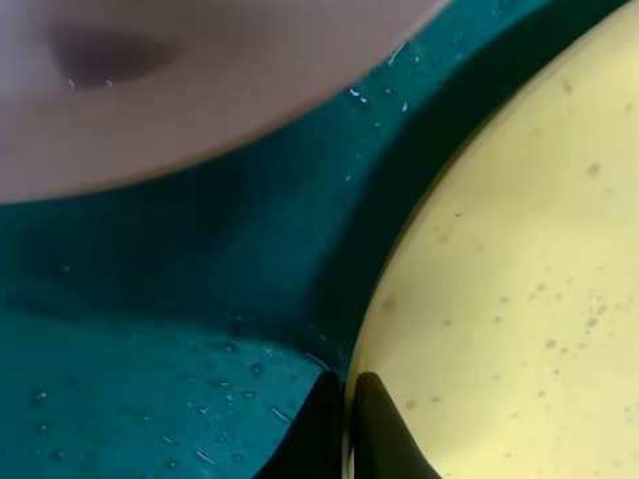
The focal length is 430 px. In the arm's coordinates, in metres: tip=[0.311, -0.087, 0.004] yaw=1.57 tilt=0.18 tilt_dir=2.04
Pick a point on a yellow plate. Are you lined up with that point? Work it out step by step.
Yellow plate: at (563, 343)
Spot straight below the gripper: (337, 365)
Gap right in the image: about 0.060 m
Gap up in the image: about 0.000 m
Image right, in the arm's axes = (cos(yaw), sin(yaw)) = (cos(1.57), sin(1.57)) = (0.001, 1.000)
Image up, in the arm's axes = (-sin(yaw), cos(yaw)) = (-1.000, 0.001)
Move = gap right * image right + gap up * image up = 0.060 * (0.001, 1.000) + 0.000 * (-1.000, 0.001) = (0.000, 0.060) m
New position = tip + move = (0.311, -0.087) + (0.000, 0.060) = (0.311, -0.027) m
Length of the move = sqrt(0.000^2 + 0.060^2) = 0.060 m
Lined up (within 0.02 m)? 0.060 >= 0.02, so no
